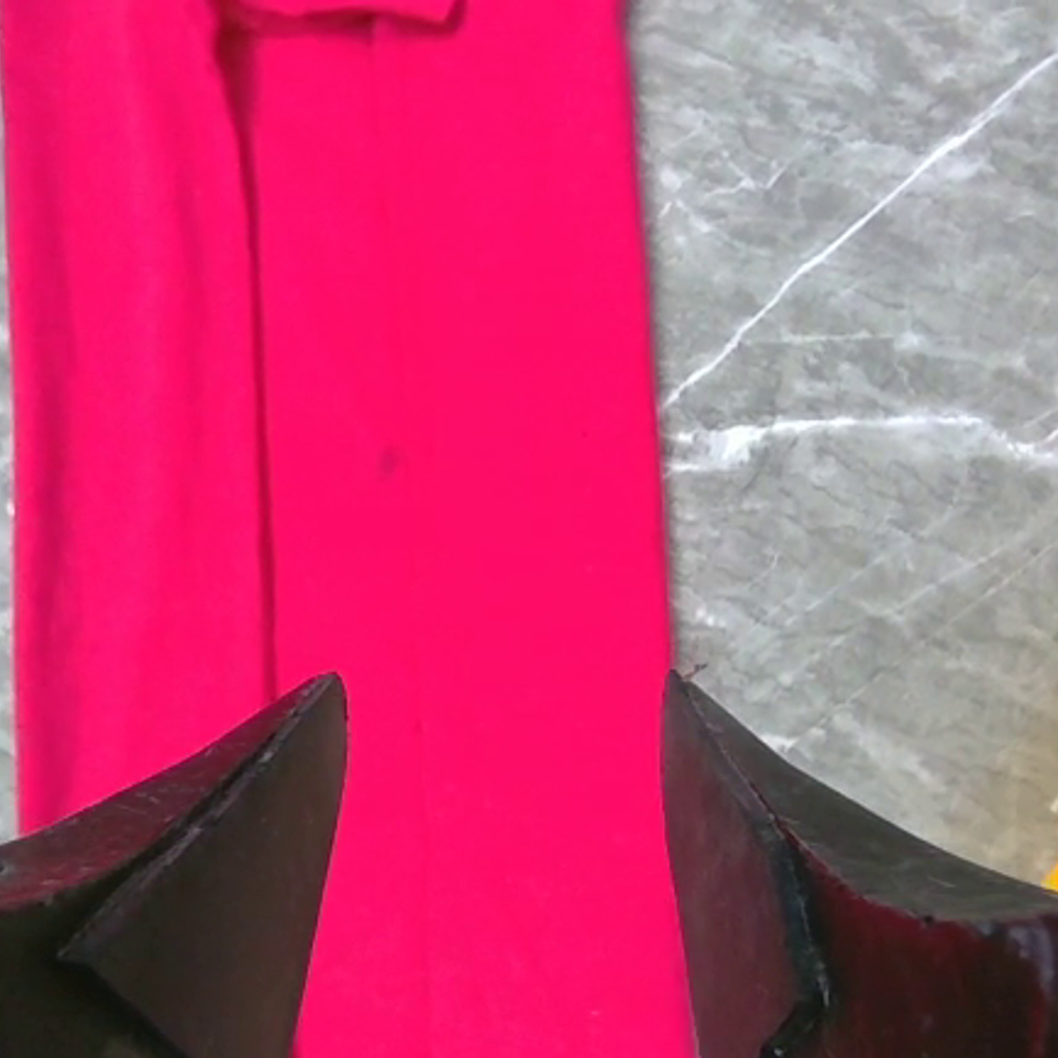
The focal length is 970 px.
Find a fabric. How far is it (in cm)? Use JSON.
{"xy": [335, 379], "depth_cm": 34.4}
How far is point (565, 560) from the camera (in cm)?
33.7
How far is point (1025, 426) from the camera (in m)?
0.317
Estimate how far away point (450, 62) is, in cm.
34.3
